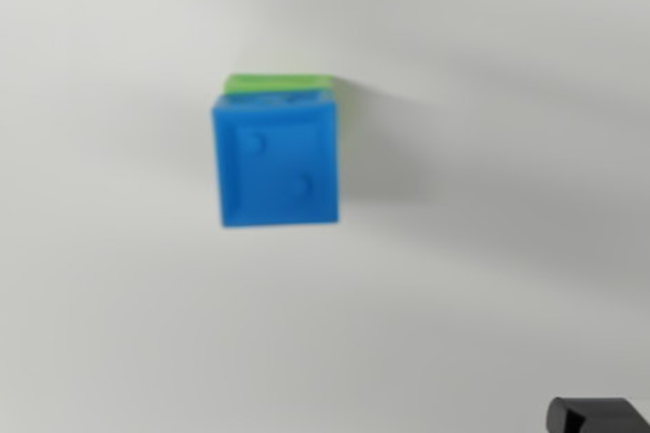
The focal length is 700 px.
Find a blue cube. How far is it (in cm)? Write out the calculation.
Position in the image: (275, 136)
Opposite edges: (218, 161), (335, 155)
Size in pixels = sqrt((335 - 218)**2 + (161 - 155)**2) = 117 px
Real size ~ 5.2 cm
Depth = focal length * real size / size in pixels = 700 * 5.2 / 117 = 31.1 cm
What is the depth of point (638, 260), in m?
0.436
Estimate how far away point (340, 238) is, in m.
0.432
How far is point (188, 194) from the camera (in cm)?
42.5
